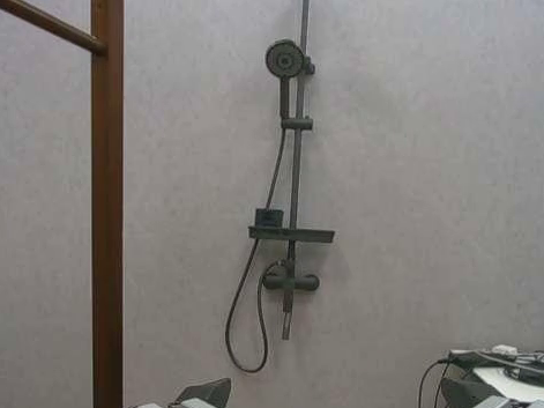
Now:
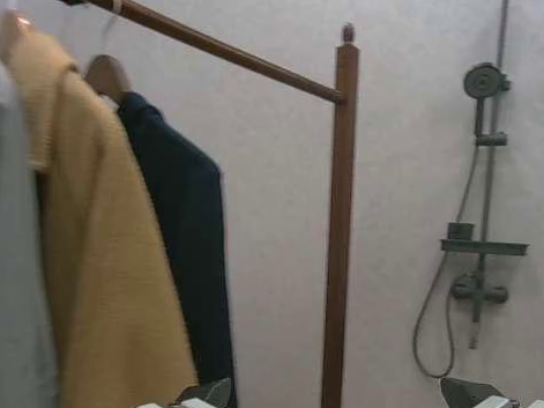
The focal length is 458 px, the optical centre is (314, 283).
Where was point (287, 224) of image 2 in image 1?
[74, 208]
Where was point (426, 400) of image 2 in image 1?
[242, 396]
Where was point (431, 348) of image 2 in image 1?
[244, 341]
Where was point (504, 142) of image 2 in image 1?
[309, 127]
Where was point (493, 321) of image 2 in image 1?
[305, 310]
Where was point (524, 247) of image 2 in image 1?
[332, 234]
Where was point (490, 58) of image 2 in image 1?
[293, 37]
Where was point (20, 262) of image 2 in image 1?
out of view
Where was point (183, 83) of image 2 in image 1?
out of view
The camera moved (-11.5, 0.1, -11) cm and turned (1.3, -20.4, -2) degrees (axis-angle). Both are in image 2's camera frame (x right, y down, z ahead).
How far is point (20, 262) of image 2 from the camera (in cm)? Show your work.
Same point in image 1: out of view, so can't triangulate
Depth by eye ≈ 31.9 cm
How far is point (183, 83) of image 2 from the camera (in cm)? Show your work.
Same point in image 1: out of view, so can't triangulate
Depth by eye ≈ 206.6 cm
